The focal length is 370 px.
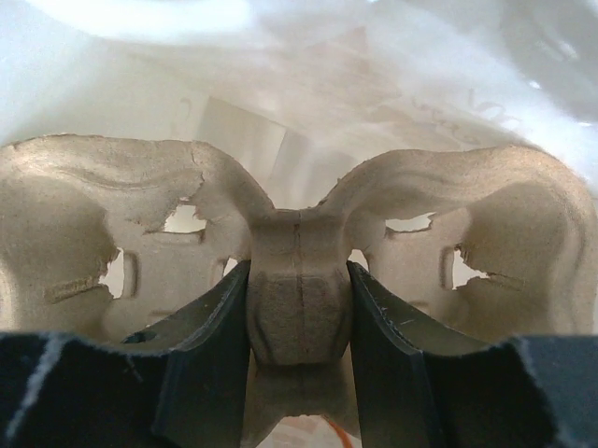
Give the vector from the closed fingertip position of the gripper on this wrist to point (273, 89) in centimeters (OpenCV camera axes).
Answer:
(-1.9, -12.4, 14.0)

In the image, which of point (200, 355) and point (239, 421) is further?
point (239, 421)

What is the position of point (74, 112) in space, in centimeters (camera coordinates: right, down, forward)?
(-18.1, -8.9, 29.1)

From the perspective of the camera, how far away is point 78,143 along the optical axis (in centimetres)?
10.9

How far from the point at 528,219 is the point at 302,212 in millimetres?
85

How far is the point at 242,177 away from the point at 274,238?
0.072 feet

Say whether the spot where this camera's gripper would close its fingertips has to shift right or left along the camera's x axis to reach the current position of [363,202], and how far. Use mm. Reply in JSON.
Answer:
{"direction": "right", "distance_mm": 23}

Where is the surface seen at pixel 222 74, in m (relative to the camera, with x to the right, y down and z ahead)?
(-0.060, -0.118, 0.287)

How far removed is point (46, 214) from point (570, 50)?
1.221 ft

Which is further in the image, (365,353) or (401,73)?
(401,73)

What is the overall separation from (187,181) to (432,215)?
9.4 cm

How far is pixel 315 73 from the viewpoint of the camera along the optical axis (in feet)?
0.943

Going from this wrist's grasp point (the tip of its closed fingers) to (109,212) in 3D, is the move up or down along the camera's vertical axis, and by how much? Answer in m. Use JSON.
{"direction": "up", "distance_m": 0.020}

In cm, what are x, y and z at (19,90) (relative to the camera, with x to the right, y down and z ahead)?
(-22.2, -10.5, 28.7)

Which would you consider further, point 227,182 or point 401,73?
point 401,73

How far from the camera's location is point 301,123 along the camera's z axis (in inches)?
11.68

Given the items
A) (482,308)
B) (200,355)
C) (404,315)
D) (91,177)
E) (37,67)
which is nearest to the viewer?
(200,355)

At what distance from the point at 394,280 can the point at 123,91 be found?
0.262 meters

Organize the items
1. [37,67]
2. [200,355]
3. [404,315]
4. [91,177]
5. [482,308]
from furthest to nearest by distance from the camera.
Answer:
[37,67]
[482,308]
[91,177]
[404,315]
[200,355]

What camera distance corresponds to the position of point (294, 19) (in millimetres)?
278

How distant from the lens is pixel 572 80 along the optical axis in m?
0.292

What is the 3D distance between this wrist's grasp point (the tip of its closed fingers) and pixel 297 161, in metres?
0.164

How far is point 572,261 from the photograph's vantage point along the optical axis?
125 millimetres

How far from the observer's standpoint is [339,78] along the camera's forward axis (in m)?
0.289

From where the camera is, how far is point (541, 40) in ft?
0.934

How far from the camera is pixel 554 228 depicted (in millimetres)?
126

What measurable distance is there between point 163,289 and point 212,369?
83 millimetres
